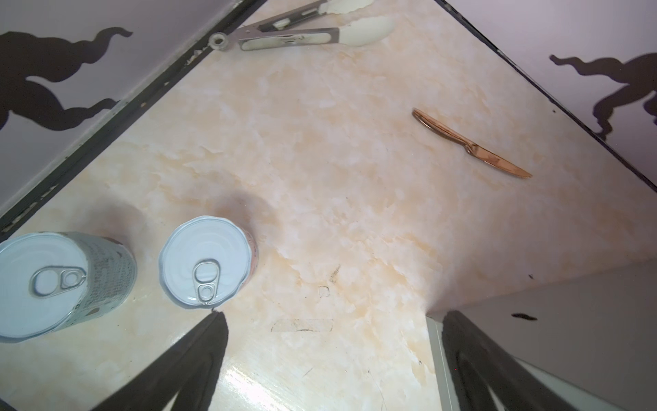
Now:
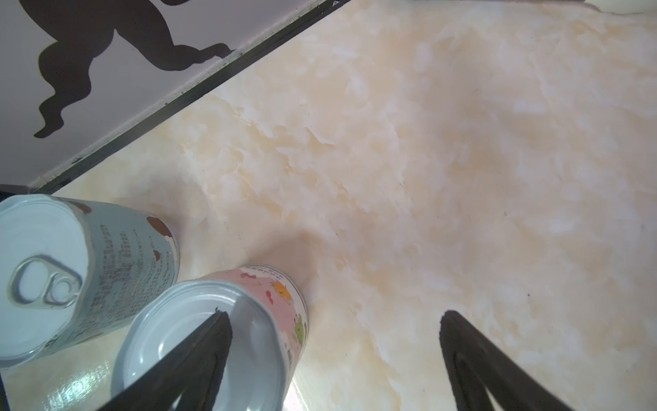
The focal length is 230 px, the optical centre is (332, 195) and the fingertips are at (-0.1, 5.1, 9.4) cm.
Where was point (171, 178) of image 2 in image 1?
[106, 208]
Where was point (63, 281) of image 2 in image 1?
[70, 274]
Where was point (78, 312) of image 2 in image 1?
[89, 285]
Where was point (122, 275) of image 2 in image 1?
[105, 265]
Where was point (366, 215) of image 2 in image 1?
[254, 187]
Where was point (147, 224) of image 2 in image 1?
[103, 239]
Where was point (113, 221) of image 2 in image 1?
[84, 238]
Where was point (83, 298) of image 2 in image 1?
[90, 277]
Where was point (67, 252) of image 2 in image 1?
[65, 259]
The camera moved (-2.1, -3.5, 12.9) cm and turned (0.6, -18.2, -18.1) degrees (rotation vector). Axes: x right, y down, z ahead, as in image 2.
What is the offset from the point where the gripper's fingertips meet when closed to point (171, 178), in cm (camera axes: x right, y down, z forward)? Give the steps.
In image 1: (106, 208)
Lens distortion: small
Corrected for the turn = (106, 208) rotated by (-0.6, 18.2, 18.1) degrees = (223, 161)
Disparity in x = 223 - 171 = 52 px
Pixels from centre = 223 - 332 = -109 px
Depth = (focal length * move right - pixels from centre * move ahead) / disparity = (230 * (-2.1) - (-109) * 12.9) / 52 = (-483 - (-1406.1)) / 52 = 923.1 / 52 = 17.8 cm
Right of the camera = (x - centre x) * depth / focal length = (171 - 332) * 17.8 / 230 = -12.5 cm
Down from the camera = (y - centre y) * depth / focal length = (178 - 195) * 17.8 / 230 = -1.3 cm
Offset = (right, down, depth) - fingertips = (-12.5, -1.3, 17.8) - (-0.1, 5.1, 9.4) = (-12.4, -6.4, 8.4) cm
Between the fingers? no
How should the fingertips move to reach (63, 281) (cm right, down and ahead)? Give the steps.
In image 1: (70, 274)
Lens distortion: small
Corrected for the turn = (70, 274) rotated by (-0.6, 18.2, 18.1) degrees = (187, 202)
Disparity in x = 187 - 63 = 124 px
Pixels from centre = 187 - 332 = -145 px
Depth = (focal length * move right - pixels from centre * move ahead) / disparity = (230 * (-2.1) - (-145) * 12.9) / 124 = (-483 - (-1870.5)) / 124 = 1387.5 / 124 = 11.2 cm
Right of the camera: about -13.1 cm
Down from the camera: about 3.9 cm
Offset = (right, down, depth) - fingertips = (-13.1, 3.9, 11.2) - (-0.1, 5.1, 9.4) = (-13.0, -1.2, 1.8) cm
Between the fingers? no
